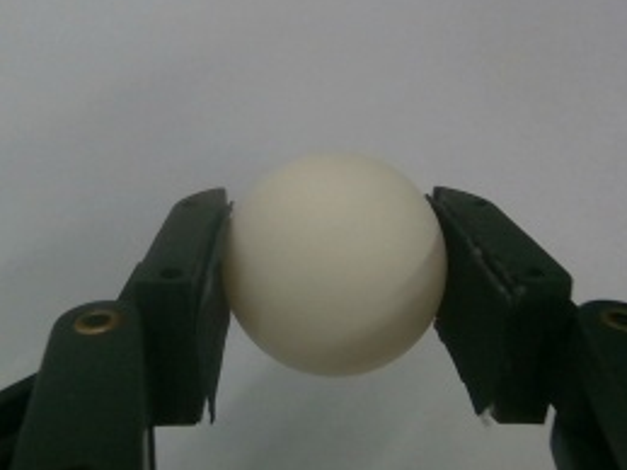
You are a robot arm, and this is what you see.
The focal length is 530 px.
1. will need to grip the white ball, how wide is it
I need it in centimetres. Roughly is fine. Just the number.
3
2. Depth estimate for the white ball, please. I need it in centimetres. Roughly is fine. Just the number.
7
